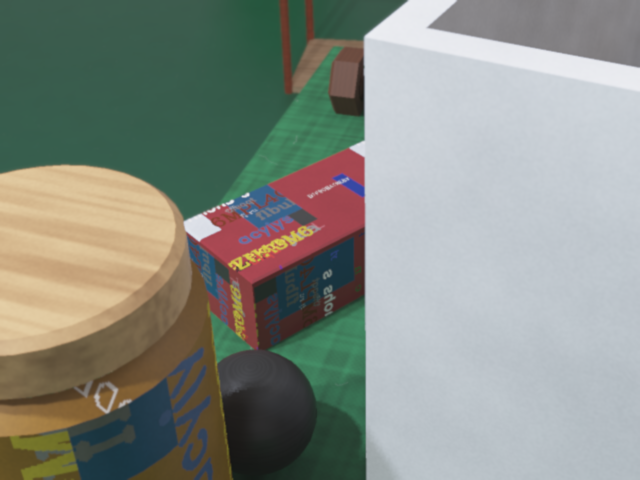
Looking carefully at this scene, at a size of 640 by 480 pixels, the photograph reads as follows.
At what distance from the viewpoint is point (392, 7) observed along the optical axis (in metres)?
2.175

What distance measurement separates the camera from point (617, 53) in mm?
339

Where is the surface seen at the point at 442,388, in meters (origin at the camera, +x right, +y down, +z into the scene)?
(0.027, 0.033, 0.207)

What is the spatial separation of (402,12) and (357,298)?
0.209 meters

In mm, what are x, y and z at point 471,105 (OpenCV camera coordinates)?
(27, -24, 165)

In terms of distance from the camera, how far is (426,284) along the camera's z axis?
0.193m

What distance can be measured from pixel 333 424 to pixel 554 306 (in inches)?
6.09

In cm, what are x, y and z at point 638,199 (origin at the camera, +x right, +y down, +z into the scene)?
(5.4, -0.7, 15.8)

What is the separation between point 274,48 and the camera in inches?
79.17

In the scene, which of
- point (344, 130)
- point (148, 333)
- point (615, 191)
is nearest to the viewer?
point (615, 191)

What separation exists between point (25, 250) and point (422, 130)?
0.085 meters

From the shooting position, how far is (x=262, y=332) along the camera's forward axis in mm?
345

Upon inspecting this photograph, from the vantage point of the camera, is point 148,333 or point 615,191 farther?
point 148,333

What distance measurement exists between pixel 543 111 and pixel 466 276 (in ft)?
0.136

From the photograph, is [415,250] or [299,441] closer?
[415,250]

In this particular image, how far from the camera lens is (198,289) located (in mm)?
208

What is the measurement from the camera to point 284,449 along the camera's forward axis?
284mm

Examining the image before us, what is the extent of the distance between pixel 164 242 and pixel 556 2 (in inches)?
4.97

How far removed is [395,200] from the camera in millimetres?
185

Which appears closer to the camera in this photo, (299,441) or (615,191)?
(615,191)

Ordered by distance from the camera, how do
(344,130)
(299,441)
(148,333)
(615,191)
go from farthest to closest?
(344,130), (299,441), (148,333), (615,191)

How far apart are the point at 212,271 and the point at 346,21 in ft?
6.037

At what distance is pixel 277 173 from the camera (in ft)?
1.488
